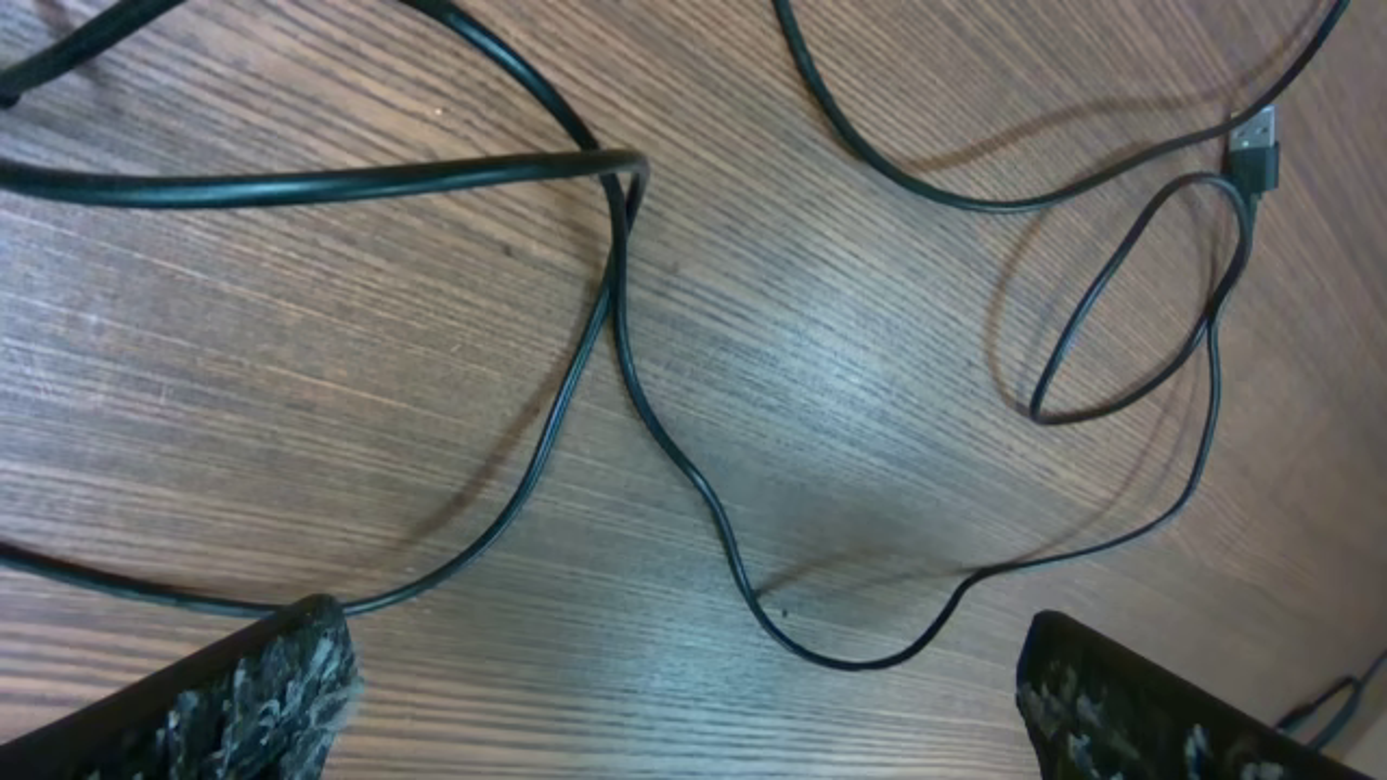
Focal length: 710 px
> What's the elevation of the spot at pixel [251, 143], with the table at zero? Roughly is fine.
0 centimetres
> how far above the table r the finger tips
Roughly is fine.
10 centimetres
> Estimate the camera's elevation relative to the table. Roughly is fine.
16 centimetres
